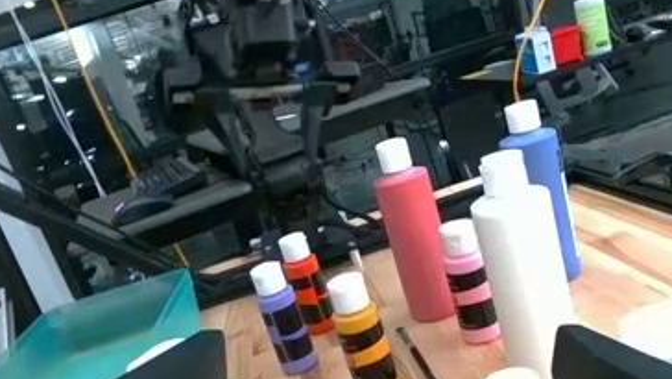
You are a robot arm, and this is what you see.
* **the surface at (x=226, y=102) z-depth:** 551 mm
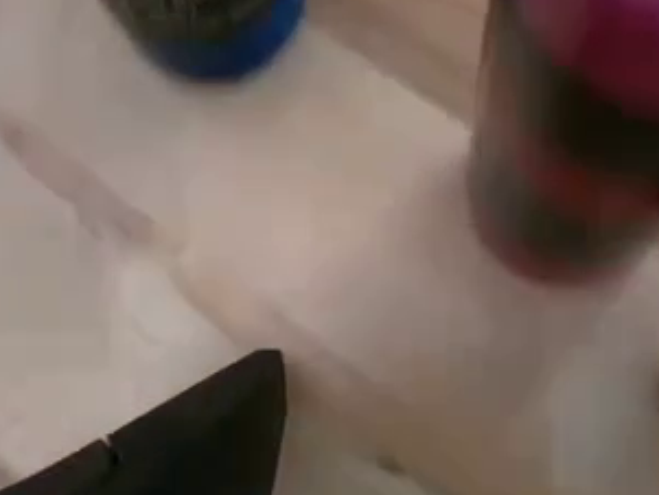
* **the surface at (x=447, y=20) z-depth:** 123 mm
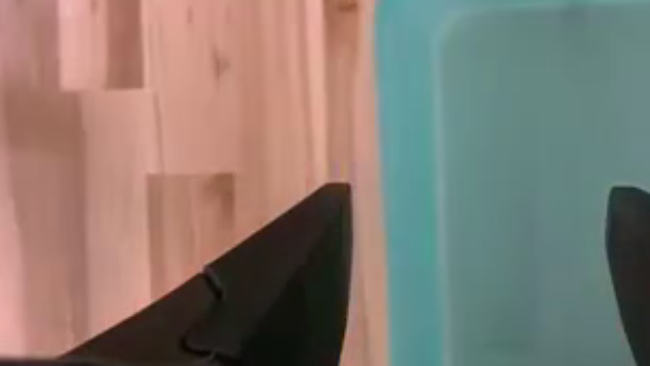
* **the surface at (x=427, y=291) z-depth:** 298 mm
